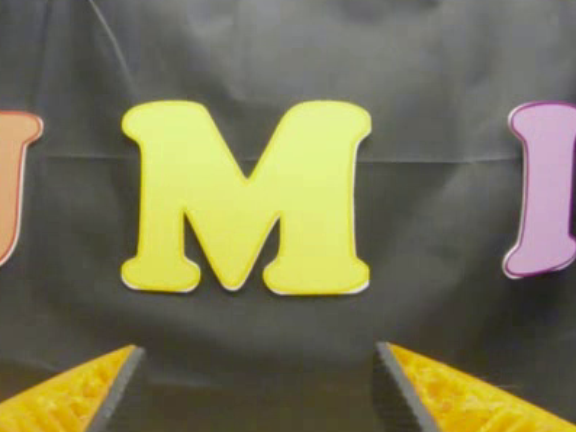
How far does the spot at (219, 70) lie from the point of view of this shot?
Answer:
approximately 743 mm
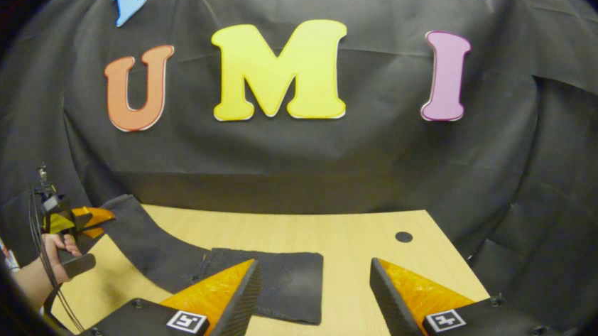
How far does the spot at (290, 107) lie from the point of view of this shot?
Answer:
approximately 617 mm
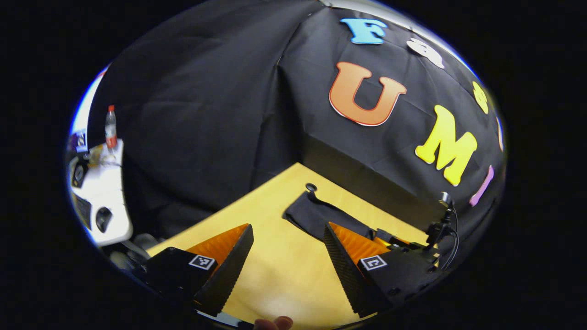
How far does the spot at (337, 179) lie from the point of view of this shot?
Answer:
approximately 707 mm
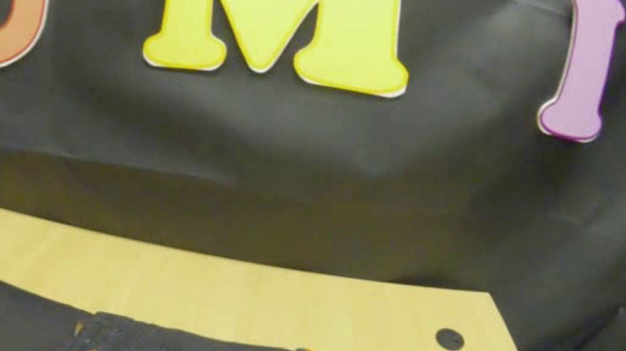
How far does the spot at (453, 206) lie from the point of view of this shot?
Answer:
approximately 646 mm
